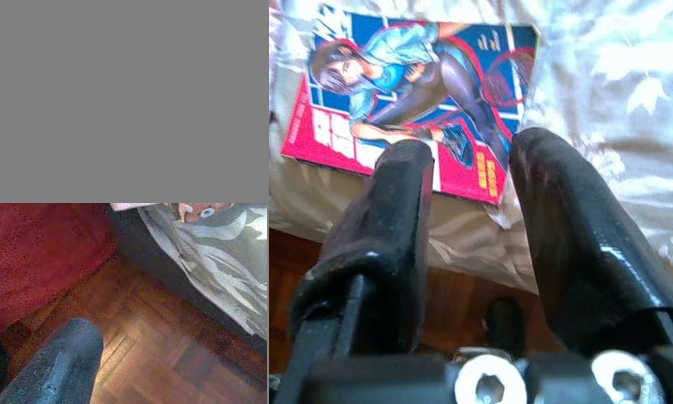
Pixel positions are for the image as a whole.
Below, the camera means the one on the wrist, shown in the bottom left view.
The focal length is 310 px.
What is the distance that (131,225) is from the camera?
512 mm

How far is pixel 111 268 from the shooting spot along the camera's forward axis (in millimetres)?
736

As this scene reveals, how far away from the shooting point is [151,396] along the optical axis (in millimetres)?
656

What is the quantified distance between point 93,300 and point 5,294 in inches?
7.85

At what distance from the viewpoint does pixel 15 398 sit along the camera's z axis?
0.062 meters

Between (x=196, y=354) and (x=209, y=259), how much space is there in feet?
1.053

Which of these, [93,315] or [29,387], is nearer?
[29,387]

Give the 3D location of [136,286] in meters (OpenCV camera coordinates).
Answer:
(0.008, -0.036, 0.719)

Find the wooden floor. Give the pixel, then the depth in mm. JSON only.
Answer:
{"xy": [151, 392], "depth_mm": 659}

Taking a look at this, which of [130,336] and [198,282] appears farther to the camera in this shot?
[130,336]

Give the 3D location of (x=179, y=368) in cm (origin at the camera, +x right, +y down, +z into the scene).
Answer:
(10.2, 14.3, 66.5)

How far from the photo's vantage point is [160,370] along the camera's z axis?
668 mm

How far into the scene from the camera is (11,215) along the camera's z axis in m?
0.484

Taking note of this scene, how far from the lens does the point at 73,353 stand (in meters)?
0.078

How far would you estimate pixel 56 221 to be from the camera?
55.7cm

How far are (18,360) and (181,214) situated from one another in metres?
0.549

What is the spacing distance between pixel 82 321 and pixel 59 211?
1.591ft
